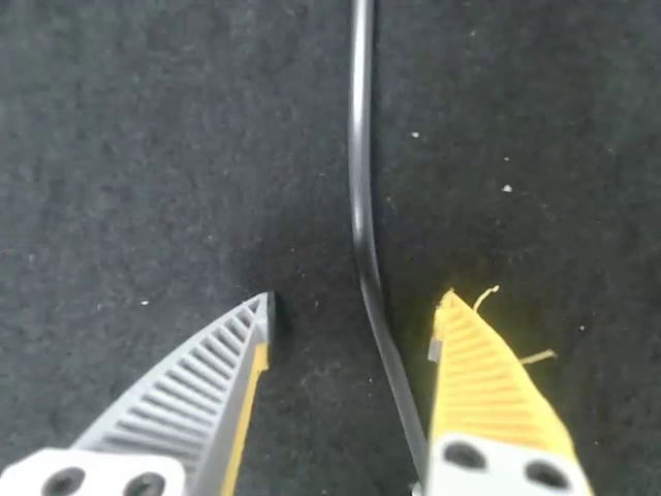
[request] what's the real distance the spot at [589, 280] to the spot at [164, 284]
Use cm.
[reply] 12.6 cm
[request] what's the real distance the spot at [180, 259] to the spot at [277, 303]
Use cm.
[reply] 3.2 cm
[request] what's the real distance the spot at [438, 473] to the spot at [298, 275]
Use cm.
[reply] 7.7 cm
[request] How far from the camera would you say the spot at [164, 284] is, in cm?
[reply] 14.1 cm
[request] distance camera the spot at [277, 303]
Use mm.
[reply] 142 mm
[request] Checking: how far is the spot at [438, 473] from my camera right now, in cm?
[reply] 7.2 cm
